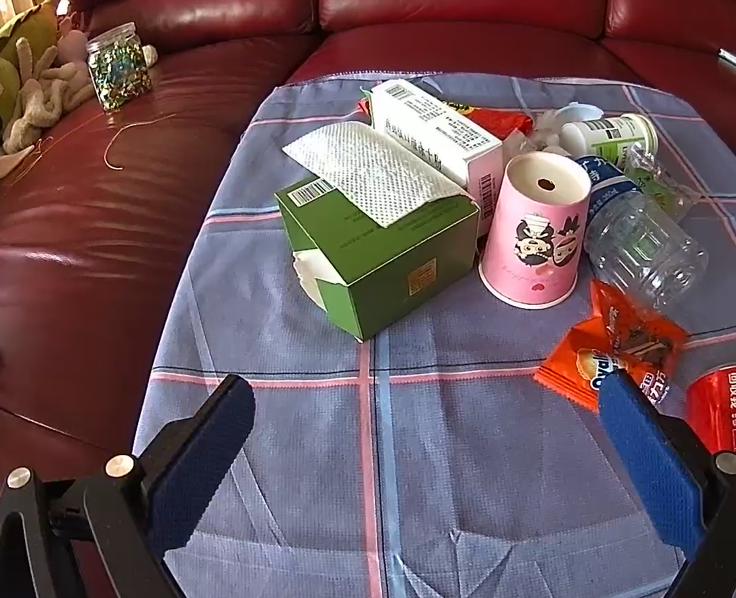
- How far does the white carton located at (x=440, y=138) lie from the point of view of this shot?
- Around 258 millimetres
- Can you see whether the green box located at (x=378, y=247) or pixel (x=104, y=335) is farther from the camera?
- Pixel (x=104, y=335)
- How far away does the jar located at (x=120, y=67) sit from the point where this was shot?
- Around 555 millimetres
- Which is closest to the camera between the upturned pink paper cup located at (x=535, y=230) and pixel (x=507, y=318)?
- The upturned pink paper cup located at (x=535, y=230)
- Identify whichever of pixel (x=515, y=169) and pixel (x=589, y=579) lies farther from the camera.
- Pixel (x=515, y=169)
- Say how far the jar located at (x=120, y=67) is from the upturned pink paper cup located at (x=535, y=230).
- Around 727 millimetres
